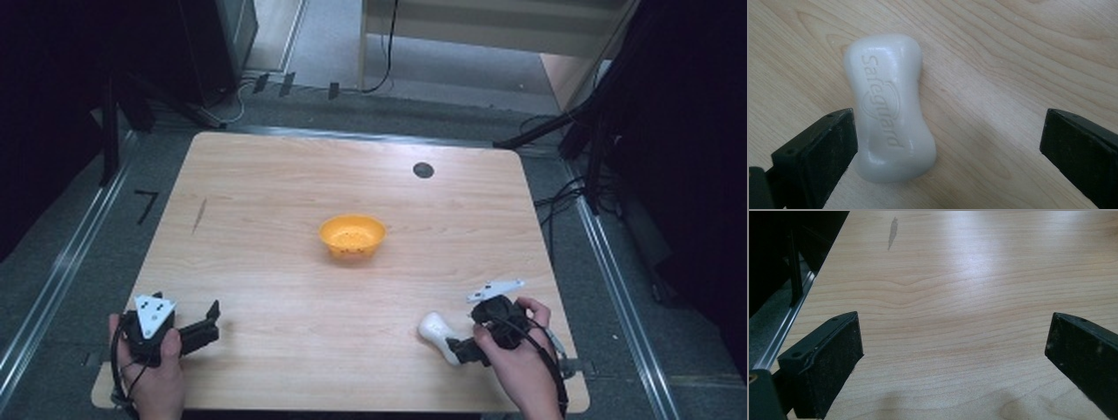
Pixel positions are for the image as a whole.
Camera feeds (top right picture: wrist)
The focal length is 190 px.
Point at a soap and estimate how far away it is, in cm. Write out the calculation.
Location: (889, 117)
Opposite edges: (882, 34), (897, 181)
Span in the image = sqrt((897 - 882)**2 + (181 - 34)**2) = 148 px
Physical span ~ 8.9 cm
Depth = focal length * physical span / span in the image = 190 * 8.9 / 148 = 11.4 cm
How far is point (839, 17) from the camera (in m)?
0.147
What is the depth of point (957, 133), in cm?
13.4
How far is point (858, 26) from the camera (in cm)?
14.6
